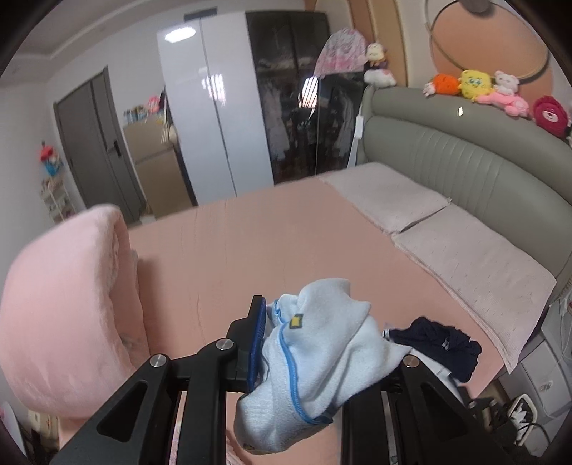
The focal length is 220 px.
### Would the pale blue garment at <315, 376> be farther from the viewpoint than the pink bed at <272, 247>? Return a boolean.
false

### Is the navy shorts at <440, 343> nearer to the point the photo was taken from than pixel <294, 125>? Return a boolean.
true

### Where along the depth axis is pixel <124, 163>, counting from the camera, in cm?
182.3 cm

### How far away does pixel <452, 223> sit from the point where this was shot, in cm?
72.2 cm

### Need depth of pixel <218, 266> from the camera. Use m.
0.828 m

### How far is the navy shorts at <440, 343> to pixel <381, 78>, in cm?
147.9 cm

